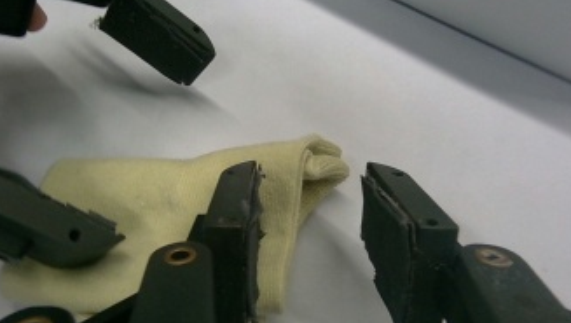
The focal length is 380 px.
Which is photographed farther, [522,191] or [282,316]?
[522,191]

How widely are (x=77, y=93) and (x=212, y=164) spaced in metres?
0.11

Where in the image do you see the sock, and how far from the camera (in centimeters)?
(163, 199), 9.4 centimeters

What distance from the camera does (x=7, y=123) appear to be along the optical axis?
0.534ft

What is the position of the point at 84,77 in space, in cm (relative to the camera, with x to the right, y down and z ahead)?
(-9.5, -3.9, 17.7)

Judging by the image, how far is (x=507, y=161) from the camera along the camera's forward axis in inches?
5.54

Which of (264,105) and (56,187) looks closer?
(56,187)

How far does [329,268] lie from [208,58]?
91 mm

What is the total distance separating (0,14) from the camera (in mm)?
132

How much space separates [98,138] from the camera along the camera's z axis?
15.6cm

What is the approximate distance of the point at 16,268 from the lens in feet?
0.33

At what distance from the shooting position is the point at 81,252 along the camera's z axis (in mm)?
84

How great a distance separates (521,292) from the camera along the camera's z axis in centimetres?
5.7

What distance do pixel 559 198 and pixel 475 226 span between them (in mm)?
33

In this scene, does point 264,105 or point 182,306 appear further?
point 264,105

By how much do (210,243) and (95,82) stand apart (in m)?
0.14

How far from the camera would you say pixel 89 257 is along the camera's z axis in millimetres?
85

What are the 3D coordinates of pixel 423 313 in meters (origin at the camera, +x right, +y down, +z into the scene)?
(0.026, 0.029, 0.071)
